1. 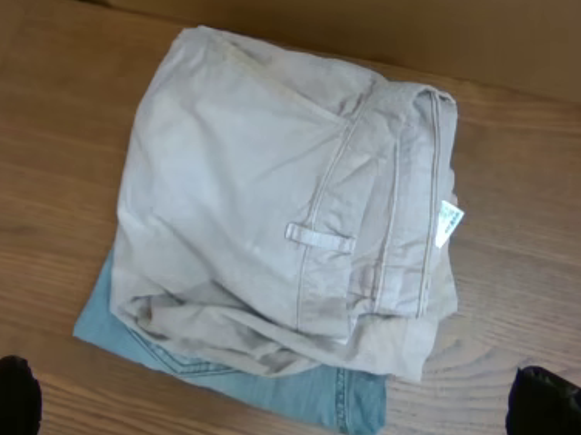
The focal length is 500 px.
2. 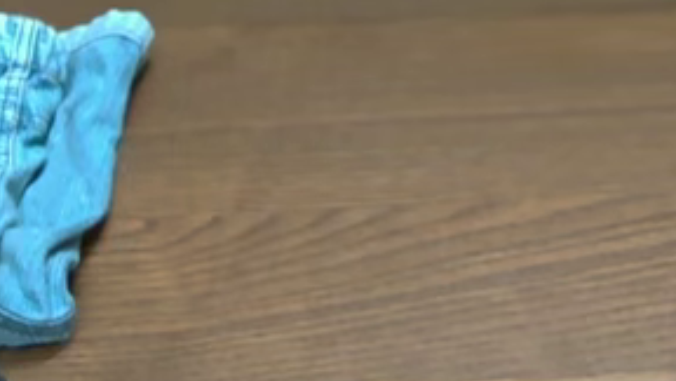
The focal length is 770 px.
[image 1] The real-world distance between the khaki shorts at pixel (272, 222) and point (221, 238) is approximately 1.7 in.
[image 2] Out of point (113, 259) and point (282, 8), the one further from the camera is point (282, 8).
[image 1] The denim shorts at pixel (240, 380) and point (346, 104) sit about 9.4 in from each other.
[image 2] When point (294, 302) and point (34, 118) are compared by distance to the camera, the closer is point (294, 302).
